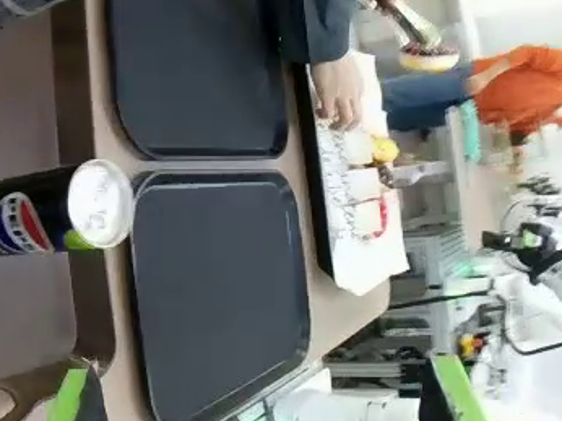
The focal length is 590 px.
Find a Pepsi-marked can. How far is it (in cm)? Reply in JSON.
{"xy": [77, 207], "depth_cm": 31.3}
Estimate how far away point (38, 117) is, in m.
0.44
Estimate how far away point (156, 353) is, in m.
0.54
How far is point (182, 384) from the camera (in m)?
0.57
